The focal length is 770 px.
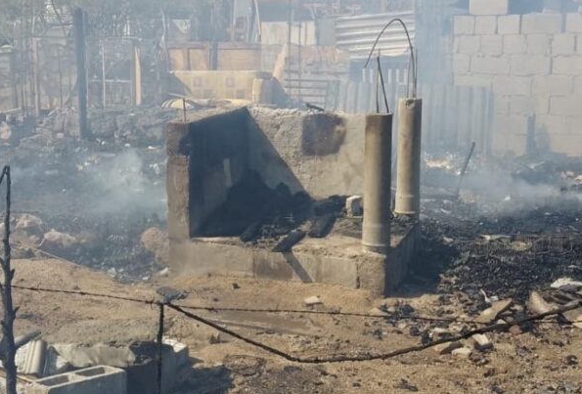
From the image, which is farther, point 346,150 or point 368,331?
point 346,150

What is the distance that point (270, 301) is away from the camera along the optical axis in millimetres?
10017

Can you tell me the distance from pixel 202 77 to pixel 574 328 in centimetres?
1891

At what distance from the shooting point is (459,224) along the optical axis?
13.3 meters

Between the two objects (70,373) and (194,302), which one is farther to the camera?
(194,302)

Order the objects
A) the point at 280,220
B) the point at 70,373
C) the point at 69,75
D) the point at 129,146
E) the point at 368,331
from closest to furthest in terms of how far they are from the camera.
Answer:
the point at 70,373 → the point at 368,331 → the point at 280,220 → the point at 129,146 → the point at 69,75

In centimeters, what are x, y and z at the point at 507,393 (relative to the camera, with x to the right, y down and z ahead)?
(208, 190, 748)

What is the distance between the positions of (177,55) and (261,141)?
17.5 m

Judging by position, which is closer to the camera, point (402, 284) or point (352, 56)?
point (402, 284)

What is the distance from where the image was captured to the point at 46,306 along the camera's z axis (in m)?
9.94

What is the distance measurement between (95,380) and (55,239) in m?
6.28

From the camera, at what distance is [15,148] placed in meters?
19.7

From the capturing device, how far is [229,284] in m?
10.6

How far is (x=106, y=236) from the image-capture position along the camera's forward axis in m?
12.9

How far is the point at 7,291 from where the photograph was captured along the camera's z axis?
517 centimetres

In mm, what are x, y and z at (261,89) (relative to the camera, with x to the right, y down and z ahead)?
(-930, -3391, 24201)

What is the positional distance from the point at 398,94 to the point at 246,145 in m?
9.46

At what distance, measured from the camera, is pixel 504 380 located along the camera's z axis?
7.77 metres

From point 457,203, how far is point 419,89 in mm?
6876

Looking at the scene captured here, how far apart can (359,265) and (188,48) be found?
2068 centimetres

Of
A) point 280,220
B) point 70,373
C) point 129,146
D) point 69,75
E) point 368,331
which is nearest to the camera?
point 70,373

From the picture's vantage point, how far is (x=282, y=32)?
126 ft

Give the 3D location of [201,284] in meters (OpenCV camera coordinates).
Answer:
(-1.24, 1.23, 10.65)
